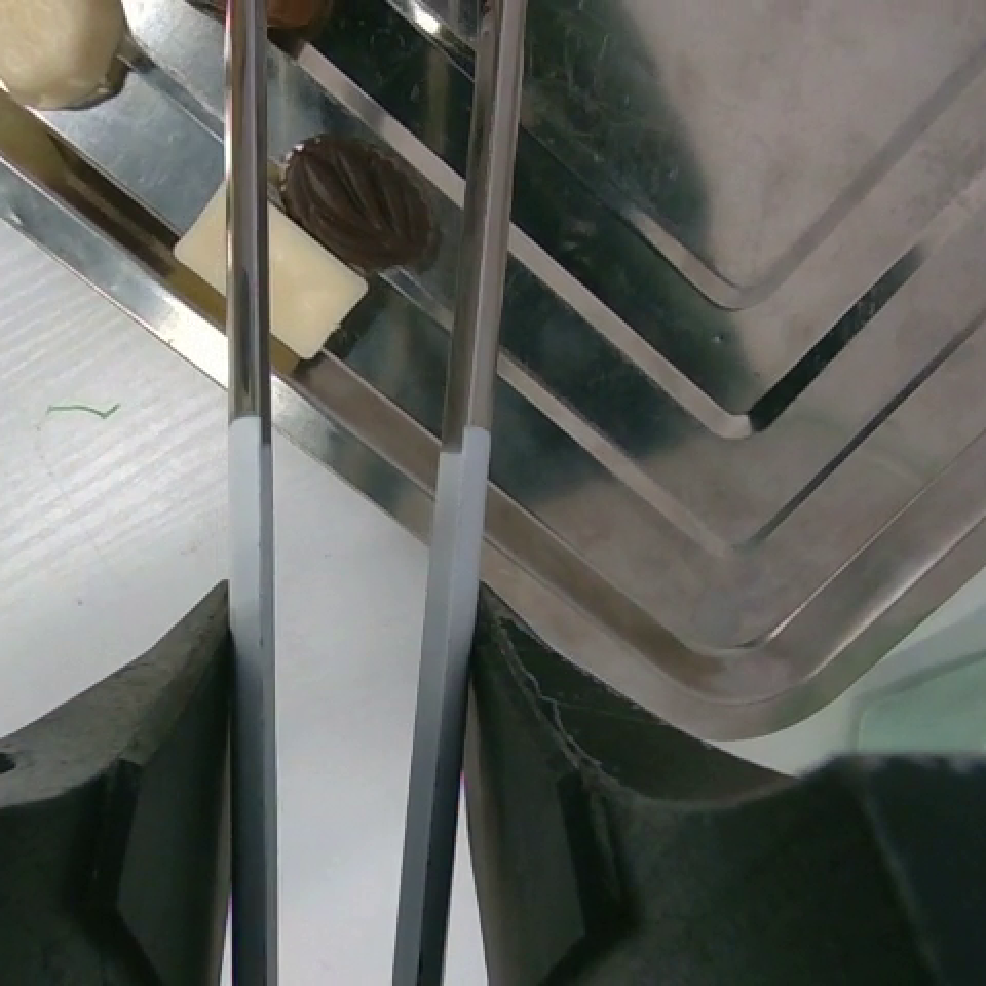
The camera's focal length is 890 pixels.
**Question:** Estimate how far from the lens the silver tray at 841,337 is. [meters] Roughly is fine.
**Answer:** Close to 0.21 m.

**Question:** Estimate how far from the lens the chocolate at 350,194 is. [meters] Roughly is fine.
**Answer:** Close to 0.18 m.

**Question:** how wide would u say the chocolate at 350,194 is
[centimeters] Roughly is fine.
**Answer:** My estimate is 2 cm.

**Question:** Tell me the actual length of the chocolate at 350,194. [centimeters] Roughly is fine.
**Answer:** It's about 3 cm long.

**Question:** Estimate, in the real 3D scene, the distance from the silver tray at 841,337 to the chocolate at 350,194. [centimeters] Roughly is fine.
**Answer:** It's about 12 cm.

